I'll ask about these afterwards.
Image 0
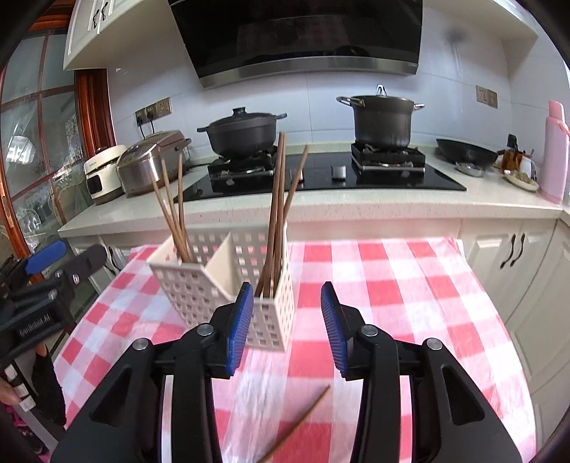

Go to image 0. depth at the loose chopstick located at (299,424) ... 6.7 inches
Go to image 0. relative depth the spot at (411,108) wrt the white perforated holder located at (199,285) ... 11.2 inches
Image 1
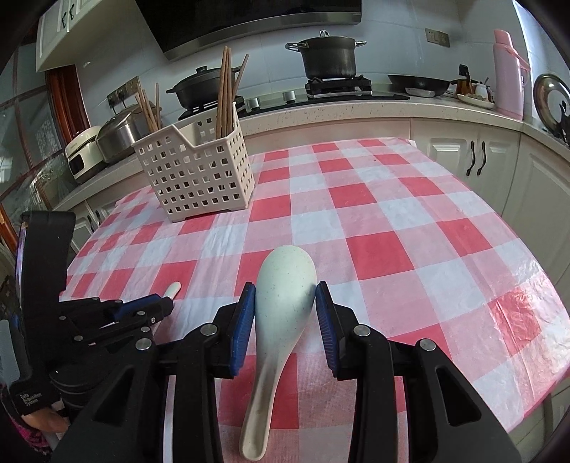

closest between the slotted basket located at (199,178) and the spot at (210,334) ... The spot at (210,334)
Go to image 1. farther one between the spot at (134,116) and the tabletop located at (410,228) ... The spot at (134,116)
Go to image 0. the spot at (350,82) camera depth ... 29.6 inches
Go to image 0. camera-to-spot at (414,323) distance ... 10.2 inches
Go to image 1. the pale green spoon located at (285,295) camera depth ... 4.4 inches
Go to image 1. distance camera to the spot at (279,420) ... 4.1 inches
